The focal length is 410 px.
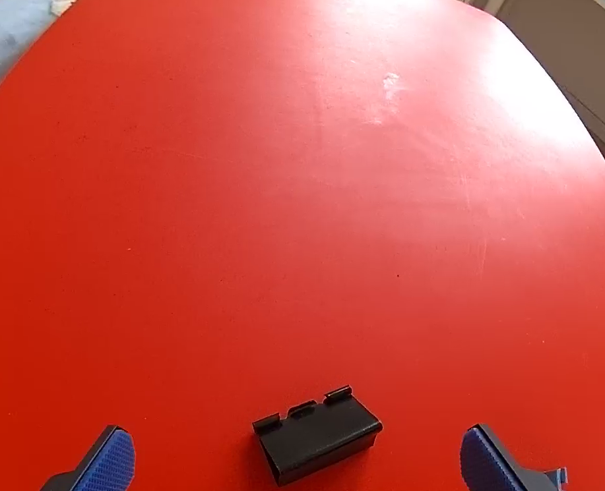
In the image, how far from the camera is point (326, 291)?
0.568 feet

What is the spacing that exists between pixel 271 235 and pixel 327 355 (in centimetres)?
6.0

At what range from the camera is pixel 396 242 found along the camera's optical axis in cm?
19.7

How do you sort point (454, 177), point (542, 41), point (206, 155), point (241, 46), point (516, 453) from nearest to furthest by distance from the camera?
point (516, 453)
point (206, 155)
point (454, 177)
point (241, 46)
point (542, 41)

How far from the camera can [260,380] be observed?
0.479ft

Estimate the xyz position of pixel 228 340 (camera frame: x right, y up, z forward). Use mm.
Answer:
(-29, -36, 152)

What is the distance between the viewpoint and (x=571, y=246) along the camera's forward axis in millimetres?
234

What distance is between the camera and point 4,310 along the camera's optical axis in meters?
0.138

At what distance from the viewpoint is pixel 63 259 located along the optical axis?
15.6 centimetres

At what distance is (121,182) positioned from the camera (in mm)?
185

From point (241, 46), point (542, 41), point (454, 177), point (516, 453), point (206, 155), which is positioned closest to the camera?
point (516, 453)

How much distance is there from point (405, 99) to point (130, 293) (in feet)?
0.737

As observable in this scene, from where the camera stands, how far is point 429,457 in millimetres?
141

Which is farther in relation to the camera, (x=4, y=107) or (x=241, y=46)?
(x=241, y=46)

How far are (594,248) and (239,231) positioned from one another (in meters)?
0.248

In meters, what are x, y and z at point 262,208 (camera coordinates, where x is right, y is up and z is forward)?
(-0.019, 0.018, 0.191)

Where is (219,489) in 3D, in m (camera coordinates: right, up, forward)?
(-0.029, -0.084, 0.120)

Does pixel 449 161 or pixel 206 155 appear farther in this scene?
pixel 449 161

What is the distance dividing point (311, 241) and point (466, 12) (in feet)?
1.548

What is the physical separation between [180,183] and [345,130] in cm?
10.3

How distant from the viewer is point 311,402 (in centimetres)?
14.0

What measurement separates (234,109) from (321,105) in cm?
5.5

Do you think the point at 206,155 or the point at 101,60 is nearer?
the point at 206,155
